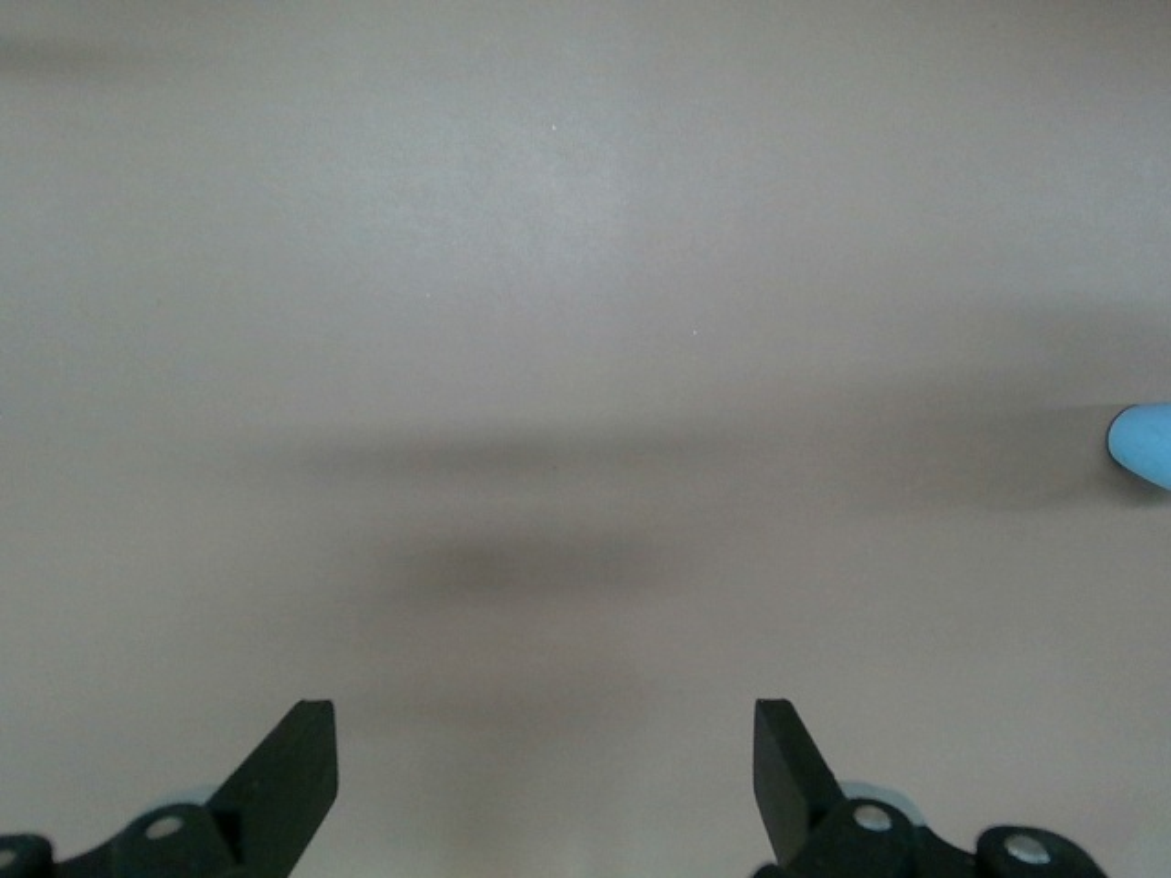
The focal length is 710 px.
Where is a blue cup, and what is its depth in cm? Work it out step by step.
Location: (1142, 445)
Edge pixels: (1137, 405), (1137, 476)
Size in pixels = 476 - 405 = 71 px
Real size ≈ 5.8 cm
Depth = focal length · real size / size in pixels = 710 · 5.8 / 71 = 58.0 cm
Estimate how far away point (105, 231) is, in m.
0.472
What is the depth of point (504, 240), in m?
0.499
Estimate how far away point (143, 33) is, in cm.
44.7
